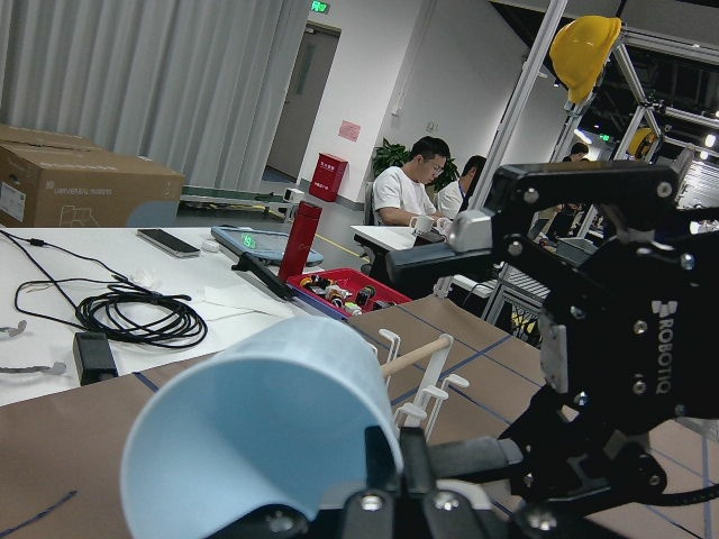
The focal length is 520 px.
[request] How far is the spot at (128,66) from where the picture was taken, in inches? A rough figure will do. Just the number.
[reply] 138
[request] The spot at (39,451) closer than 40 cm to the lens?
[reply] No.
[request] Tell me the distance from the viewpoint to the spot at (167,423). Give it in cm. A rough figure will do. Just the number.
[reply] 16
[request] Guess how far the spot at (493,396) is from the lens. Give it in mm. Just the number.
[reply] 994
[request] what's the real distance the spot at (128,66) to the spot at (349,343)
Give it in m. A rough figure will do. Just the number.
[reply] 3.93
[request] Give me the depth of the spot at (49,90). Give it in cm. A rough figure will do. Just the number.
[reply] 319
